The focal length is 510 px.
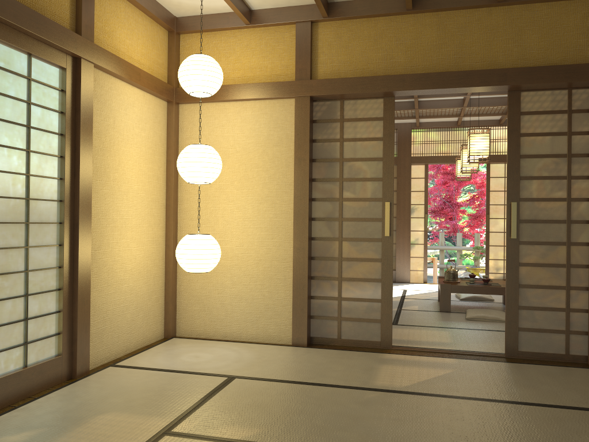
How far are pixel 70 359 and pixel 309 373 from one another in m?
1.67

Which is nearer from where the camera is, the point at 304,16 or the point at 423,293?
the point at 304,16

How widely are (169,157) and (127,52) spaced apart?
1.02 metres

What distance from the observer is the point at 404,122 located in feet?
31.3

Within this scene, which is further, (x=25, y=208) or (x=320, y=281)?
(x=320, y=281)

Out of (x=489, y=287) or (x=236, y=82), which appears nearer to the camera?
(x=236, y=82)

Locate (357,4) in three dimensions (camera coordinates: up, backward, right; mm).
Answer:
(1870, -4417, 545)

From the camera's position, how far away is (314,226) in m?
4.70

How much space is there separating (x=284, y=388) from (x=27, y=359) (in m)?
1.63

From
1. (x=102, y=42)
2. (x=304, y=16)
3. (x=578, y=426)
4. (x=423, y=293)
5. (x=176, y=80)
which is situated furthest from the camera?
(x=423, y=293)

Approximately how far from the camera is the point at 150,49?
14.9 feet

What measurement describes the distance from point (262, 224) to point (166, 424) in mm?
2255

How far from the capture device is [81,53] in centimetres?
352

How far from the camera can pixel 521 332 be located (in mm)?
4256

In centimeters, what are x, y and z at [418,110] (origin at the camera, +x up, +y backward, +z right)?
(176, -814, 198)

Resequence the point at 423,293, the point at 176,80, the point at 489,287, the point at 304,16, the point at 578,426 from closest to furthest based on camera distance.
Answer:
the point at 578,426 → the point at 304,16 → the point at 176,80 → the point at 489,287 → the point at 423,293

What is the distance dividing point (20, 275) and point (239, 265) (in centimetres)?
199

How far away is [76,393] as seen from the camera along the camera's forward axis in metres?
3.22

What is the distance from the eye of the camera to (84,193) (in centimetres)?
359

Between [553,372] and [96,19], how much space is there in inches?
169

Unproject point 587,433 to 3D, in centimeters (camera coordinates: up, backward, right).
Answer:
(-112, -269, 154)

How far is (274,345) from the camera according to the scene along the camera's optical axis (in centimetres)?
455

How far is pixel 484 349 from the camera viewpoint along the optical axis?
4.48 m
